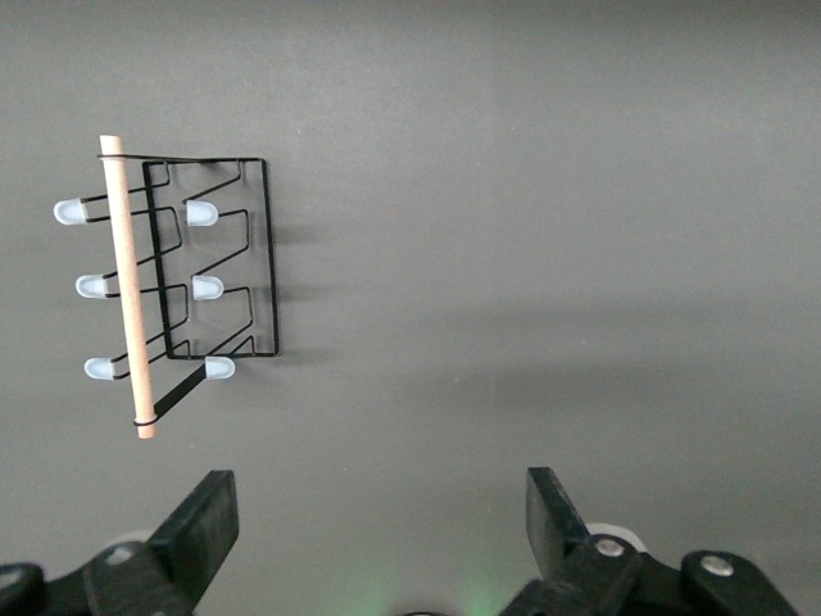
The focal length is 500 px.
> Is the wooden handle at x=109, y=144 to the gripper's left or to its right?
left
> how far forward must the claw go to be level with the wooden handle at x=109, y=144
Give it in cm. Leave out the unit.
21.9
